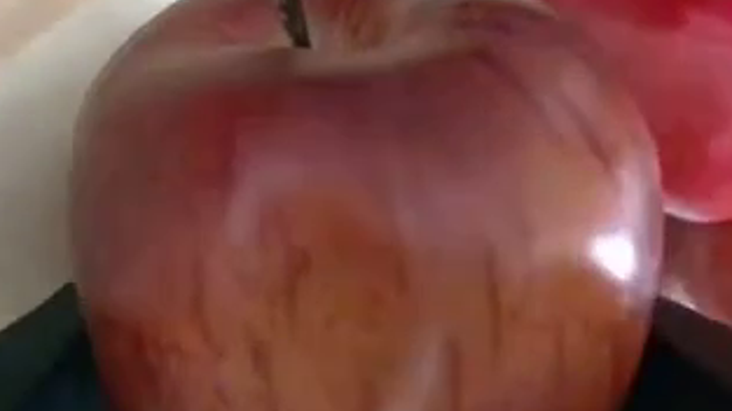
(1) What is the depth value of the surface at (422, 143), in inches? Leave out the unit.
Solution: 2.7
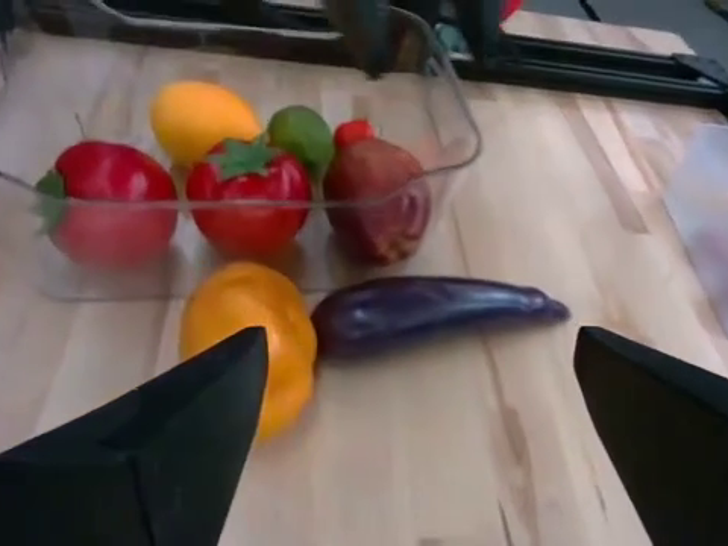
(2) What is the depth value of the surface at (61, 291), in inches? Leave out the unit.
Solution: 11.1
